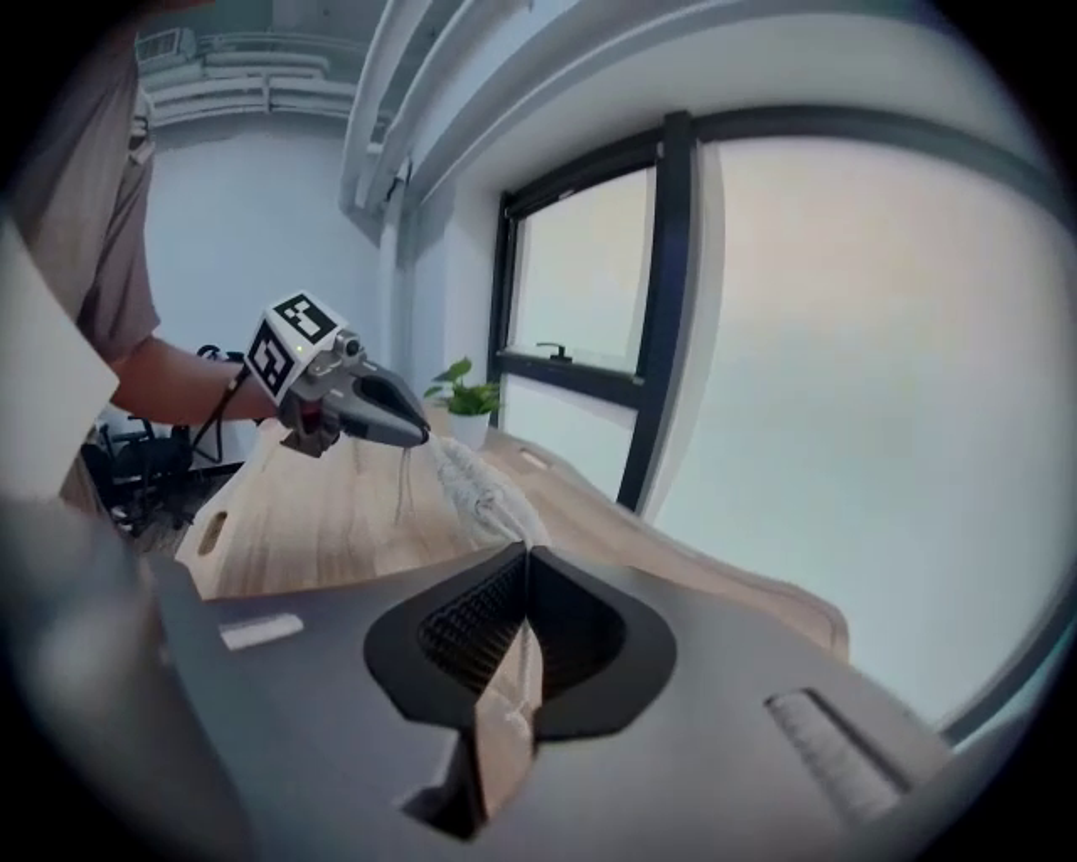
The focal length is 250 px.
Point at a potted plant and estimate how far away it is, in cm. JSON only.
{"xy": [468, 404], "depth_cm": 58.1}
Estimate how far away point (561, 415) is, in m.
1.064
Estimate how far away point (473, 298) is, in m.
1.159
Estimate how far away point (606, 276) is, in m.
0.797
